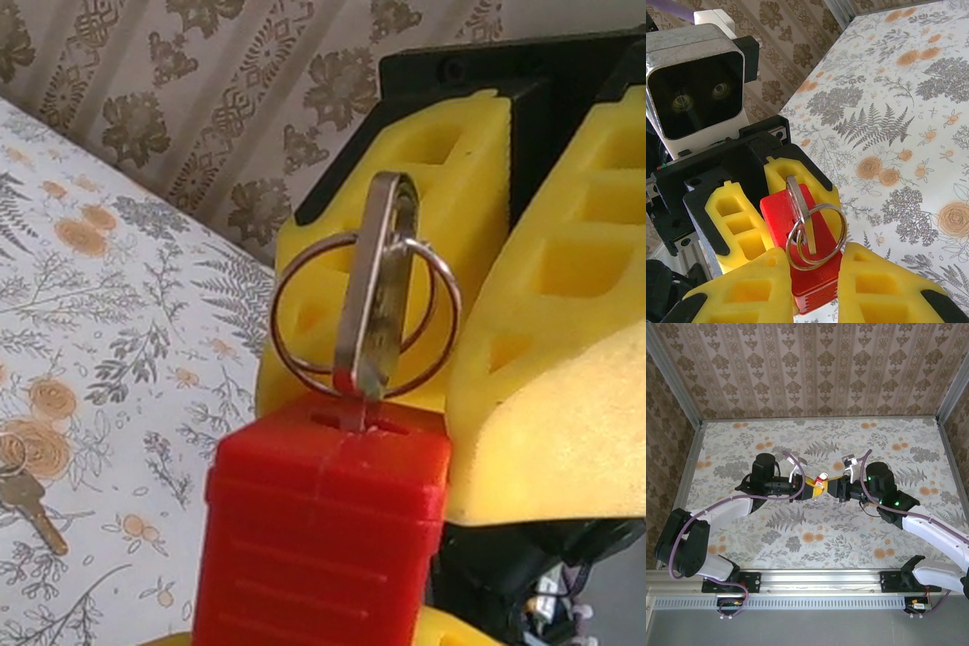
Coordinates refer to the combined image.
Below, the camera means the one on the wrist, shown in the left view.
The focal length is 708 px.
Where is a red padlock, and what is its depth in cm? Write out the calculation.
Pixel: (308, 587)
Opposite edges: (195, 608), (413, 635)
Apparent size = sqrt((413 - 195)^2 + (635 - 608)^2) = 220 px
Real size: about 2.0 cm
Depth = focal length * real size / apparent size = 708 * 2.0 / 220 = 6.4 cm
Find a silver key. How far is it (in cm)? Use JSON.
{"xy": [375, 296], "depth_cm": 7.3}
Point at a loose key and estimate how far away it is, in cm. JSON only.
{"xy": [24, 502], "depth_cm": 33.7}
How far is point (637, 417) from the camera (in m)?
0.081
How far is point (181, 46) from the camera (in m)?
0.611
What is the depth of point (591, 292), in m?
0.087
